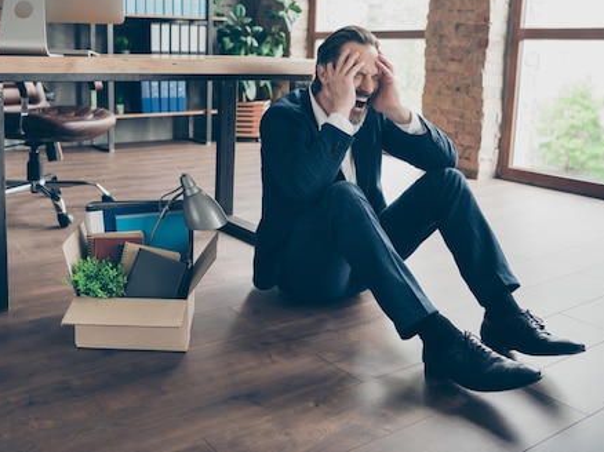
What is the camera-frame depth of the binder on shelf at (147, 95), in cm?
536.3
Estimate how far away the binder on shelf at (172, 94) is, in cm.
548.4
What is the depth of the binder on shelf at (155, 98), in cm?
541.0
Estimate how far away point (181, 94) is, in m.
5.53
